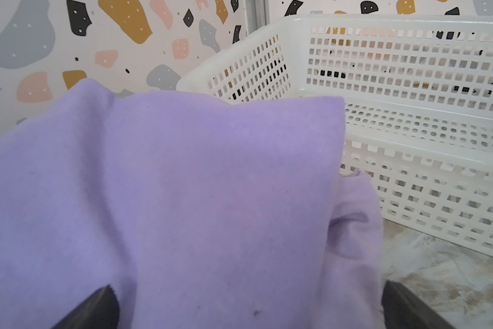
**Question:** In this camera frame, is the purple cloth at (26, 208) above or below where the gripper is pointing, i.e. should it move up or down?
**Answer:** Up.

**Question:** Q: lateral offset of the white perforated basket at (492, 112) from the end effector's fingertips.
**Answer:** 0.288m right.

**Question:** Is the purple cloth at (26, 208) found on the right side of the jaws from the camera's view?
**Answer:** No.

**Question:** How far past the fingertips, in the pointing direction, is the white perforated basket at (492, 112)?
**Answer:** 0.234m.

